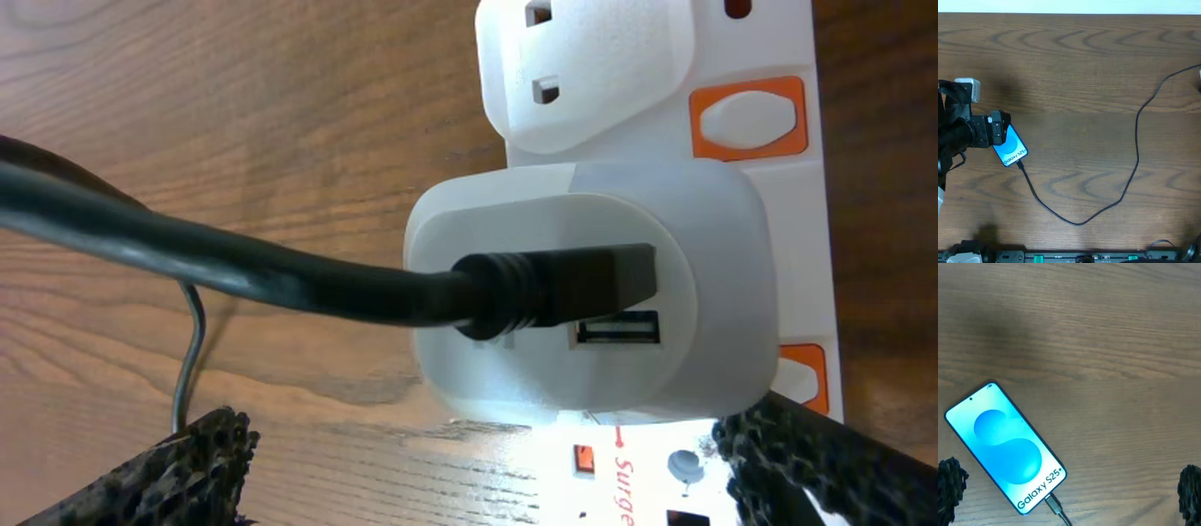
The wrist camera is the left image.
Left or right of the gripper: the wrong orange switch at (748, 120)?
Right
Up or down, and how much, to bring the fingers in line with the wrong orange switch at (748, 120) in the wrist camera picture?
Up 0.058 m
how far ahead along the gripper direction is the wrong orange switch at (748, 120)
Around 0.026 m
